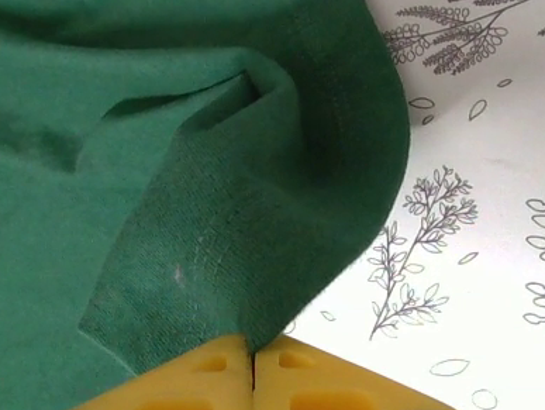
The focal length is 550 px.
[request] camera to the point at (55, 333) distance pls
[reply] 24.4cm
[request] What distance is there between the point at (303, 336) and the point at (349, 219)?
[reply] 5.9cm
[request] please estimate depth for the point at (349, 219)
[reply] 13.6cm
